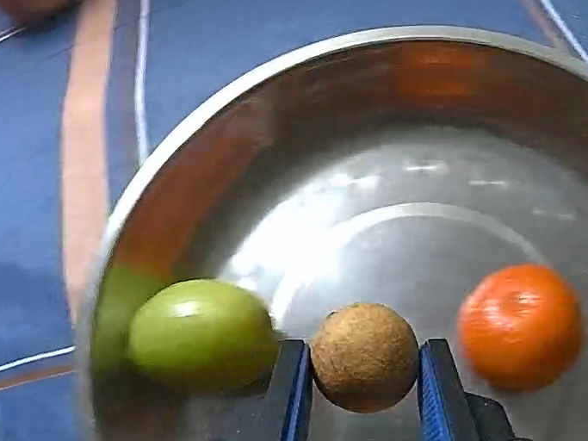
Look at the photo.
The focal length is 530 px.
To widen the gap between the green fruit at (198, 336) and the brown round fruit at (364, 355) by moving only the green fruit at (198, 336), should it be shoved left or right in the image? left
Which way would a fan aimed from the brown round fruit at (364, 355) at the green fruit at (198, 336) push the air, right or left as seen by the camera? left
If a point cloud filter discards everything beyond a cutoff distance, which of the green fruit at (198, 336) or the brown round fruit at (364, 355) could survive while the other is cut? the brown round fruit
